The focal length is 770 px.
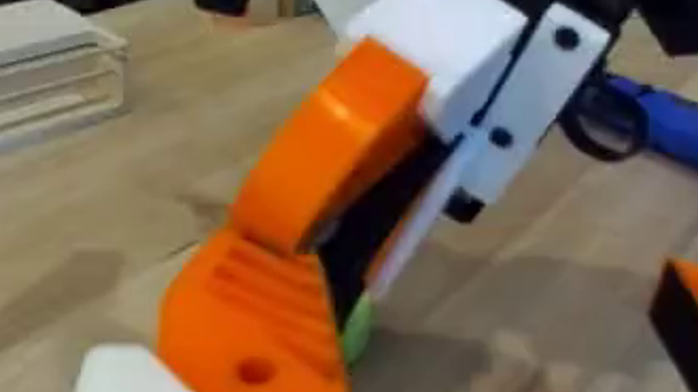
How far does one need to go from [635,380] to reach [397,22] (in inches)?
11.36

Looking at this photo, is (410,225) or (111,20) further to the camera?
(111,20)

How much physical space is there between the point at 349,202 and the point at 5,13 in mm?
470

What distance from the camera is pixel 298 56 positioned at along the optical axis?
69.9 centimetres

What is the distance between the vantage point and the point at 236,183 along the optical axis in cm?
51.4

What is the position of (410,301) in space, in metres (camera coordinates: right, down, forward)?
(0.034, 0.060, 0.438)

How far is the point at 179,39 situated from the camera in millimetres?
697

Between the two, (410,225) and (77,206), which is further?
(77,206)

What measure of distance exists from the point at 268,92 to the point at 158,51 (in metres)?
0.113

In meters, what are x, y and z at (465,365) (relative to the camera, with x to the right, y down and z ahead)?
(0.060, 0.088, 0.401)

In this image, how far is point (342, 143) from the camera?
0.174m

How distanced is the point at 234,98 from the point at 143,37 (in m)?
0.135

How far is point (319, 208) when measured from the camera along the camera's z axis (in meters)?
0.171

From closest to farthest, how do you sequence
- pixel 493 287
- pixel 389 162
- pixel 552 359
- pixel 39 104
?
pixel 389 162, pixel 552 359, pixel 493 287, pixel 39 104

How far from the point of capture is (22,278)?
1.335 feet

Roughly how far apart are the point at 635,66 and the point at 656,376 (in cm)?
44.3

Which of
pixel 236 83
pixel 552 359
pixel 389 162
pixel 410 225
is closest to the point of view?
pixel 389 162

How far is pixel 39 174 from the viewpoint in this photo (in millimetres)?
492

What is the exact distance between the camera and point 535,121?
0.238 meters

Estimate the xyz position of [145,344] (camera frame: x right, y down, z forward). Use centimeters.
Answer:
(-10.3, 7.5, 37.9)

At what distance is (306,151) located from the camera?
175 mm

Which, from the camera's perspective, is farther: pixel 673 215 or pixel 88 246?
pixel 673 215

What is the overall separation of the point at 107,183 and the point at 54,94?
0.316 ft
